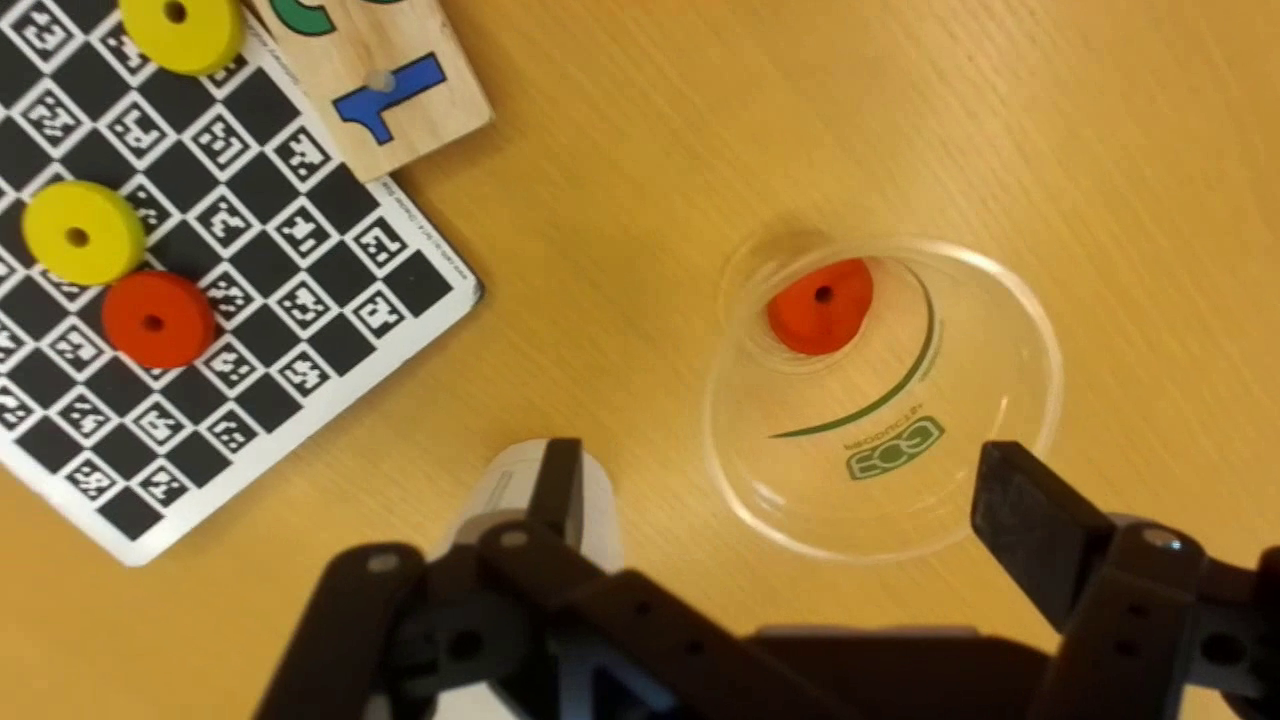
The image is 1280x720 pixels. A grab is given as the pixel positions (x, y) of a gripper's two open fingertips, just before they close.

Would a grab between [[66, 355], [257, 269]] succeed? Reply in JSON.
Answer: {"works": true}

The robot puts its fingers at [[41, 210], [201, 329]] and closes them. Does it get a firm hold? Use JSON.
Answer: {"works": false, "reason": "too_narrow"}

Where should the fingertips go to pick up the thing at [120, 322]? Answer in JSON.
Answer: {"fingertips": [[23, 190], [219, 365]]}

